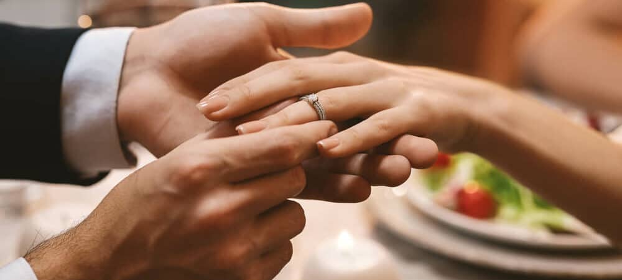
[request] The white plate seen at 500,228 — depth?
A: 0.726 metres
B: 1.145 metres
C: 1.805 metres
[reply] A
[request] The spot at 292,74 — depth?
A: 3.175 metres
B: 1.829 metres
C: 0.607 metres
D: 1.054 metres
[reply] C
[request] The spot at 268,11 — depth?
A: 0.662 metres
B: 6.580 metres
C: 1.423 metres
D: 3.060 metres
[reply] A
[request] The spot at 216,48 — depth?
A: 0.432 metres
B: 0.662 metres
[reply] B
[request] The spot at 31,158 — depth?
A: 0.716 metres
B: 0.436 metres
[reply] A
[request] What's the straight distance from the spot at 216,48 over to the white plate seen at 500,228?
A: 0.135 metres
B: 0.090 metres
C: 0.305 metres
D: 0.203 metres
[reply] C
